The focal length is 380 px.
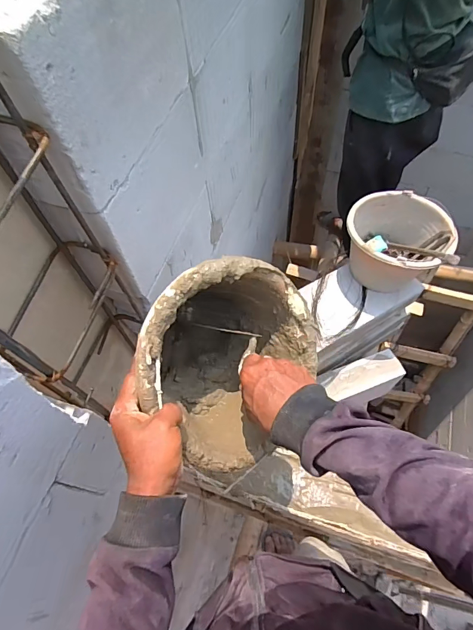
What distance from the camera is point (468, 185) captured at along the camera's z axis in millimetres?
1835

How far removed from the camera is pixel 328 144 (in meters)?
1.84

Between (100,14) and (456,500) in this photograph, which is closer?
(456,500)

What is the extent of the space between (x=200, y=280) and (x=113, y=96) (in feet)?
0.78

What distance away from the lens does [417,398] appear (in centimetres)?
232.0

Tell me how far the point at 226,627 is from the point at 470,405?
2.27 meters

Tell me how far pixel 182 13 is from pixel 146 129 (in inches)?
7.02

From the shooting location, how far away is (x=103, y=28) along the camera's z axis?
0.40 metres

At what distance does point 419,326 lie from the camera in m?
2.03

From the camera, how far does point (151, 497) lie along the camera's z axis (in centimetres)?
35.0

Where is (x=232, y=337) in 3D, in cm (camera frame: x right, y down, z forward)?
(-0.6, 3.5, 59.0)

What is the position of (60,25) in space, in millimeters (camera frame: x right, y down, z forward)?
(-159, -261, 344)

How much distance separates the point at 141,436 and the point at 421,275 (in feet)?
5.62

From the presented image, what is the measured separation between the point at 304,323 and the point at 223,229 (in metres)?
0.55

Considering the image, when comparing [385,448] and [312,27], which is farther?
[312,27]

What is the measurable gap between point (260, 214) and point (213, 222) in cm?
53.8

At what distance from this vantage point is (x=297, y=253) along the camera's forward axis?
191.1 centimetres

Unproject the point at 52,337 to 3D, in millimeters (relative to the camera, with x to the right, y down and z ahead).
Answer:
(-269, 33, 558)

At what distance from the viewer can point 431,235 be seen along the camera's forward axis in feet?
3.79

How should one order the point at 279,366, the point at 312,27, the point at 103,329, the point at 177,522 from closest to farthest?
the point at 177,522
the point at 279,366
the point at 103,329
the point at 312,27

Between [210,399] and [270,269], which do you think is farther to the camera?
[210,399]

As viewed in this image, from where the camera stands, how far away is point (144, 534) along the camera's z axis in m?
0.34

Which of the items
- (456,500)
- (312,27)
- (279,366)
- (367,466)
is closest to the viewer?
(456,500)
